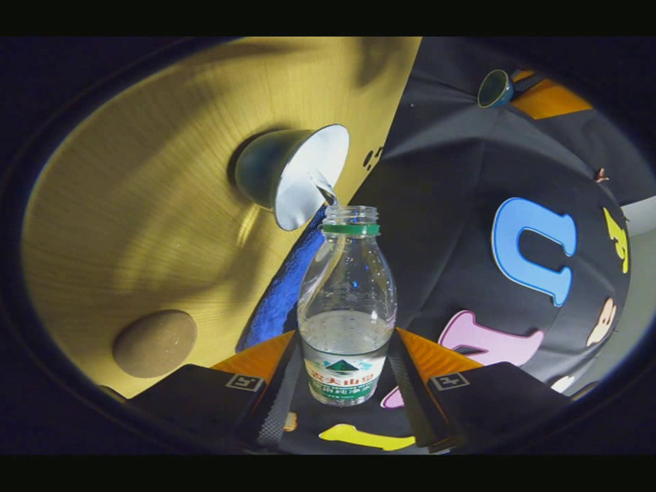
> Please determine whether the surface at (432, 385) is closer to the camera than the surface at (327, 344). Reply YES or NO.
YES.
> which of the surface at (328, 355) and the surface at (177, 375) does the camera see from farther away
The surface at (328, 355).
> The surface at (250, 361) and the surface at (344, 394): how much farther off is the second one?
0.9 inches.
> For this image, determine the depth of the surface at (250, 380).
2.8 inches.
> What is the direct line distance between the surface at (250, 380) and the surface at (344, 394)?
3.2 inches.
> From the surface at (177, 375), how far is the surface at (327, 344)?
3.2 inches.
